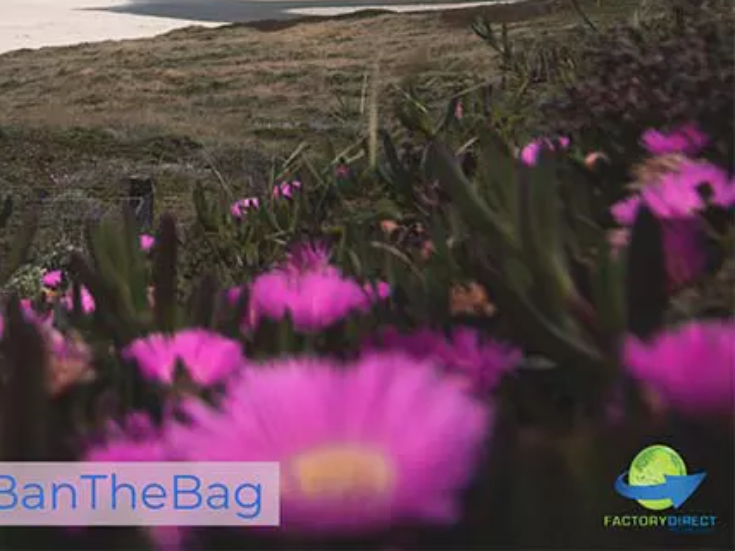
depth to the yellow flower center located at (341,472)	423 mm
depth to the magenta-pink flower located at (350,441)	425 mm
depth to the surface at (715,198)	483 mm
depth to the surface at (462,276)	500 mm
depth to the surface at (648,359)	435 mm
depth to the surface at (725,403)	432 mm
